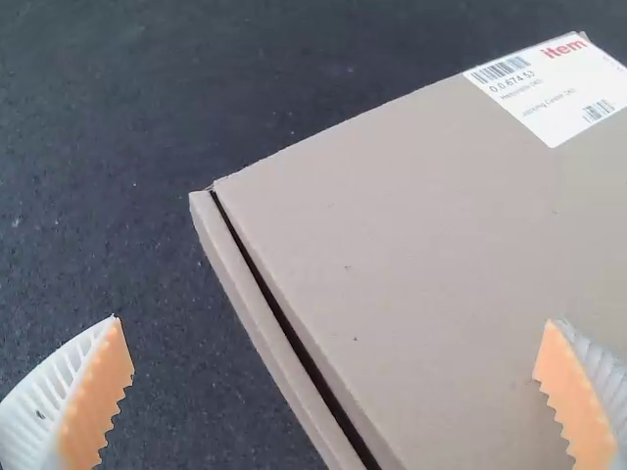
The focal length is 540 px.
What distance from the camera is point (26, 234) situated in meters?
0.220

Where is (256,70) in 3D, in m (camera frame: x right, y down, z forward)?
(-0.042, -0.089, 0.262)

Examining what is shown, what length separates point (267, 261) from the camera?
14.5 centimetres

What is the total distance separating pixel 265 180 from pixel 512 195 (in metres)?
0.075

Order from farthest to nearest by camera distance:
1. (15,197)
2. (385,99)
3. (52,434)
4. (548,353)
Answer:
(385,99), (15,197), (548,353), (52,434)

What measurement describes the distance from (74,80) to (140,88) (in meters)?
0.040

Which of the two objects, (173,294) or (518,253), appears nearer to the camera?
(518,253)

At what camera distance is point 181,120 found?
248mm

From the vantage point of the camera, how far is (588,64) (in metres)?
0.184

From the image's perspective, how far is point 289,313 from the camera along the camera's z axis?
14.4 cm

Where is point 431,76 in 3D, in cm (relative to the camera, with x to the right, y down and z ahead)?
(5.1, -9.2, 28.1)

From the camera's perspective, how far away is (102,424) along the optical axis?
0.103m

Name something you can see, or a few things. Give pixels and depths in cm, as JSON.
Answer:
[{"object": "lid", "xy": [422, 273], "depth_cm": 15.0}]

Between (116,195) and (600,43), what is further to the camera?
(600,43)

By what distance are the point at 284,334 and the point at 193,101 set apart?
154mm

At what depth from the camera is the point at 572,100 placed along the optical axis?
17.6cm

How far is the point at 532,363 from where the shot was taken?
0.467 ft

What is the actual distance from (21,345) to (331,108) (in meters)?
0.195
